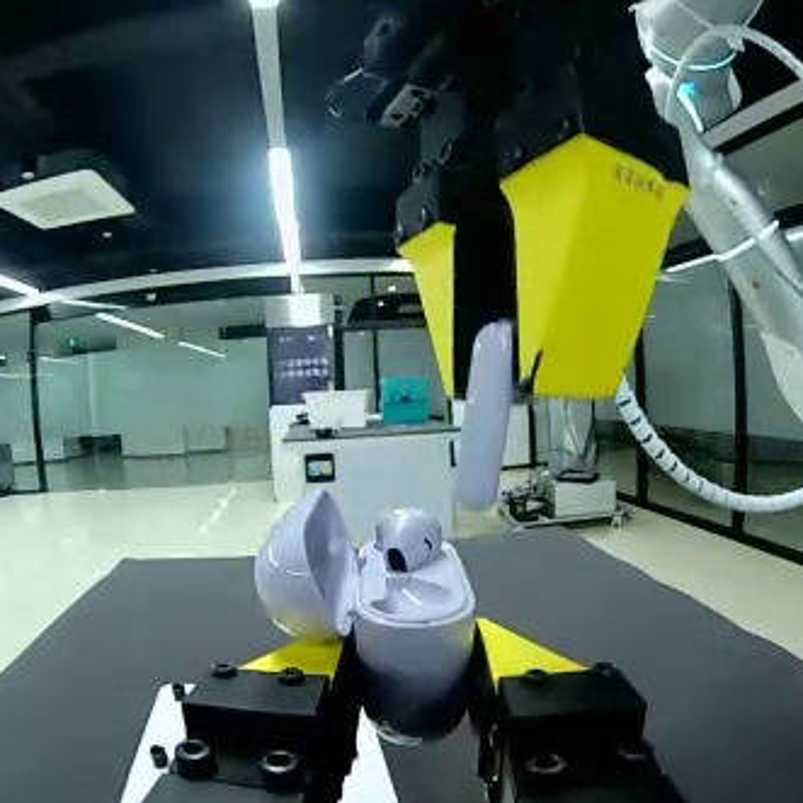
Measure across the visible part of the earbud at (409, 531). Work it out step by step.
Real size ~ 1.4 cm
Edge pixels: (409, 508), (409, 571)
Size in the image = 571 - 508 = 63 px
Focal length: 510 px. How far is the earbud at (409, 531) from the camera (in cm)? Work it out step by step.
Depth = focal length * real size / size in the image = 510 * 1.4 / 63 = 11.3 cm
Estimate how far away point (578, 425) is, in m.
3.600
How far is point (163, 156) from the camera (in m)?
2.630
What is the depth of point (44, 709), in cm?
27.2
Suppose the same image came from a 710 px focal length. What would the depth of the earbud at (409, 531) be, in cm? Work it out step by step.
Depth = focal length * real size / size in the image = 710 * 1.4 / 63 = 15.8 cm
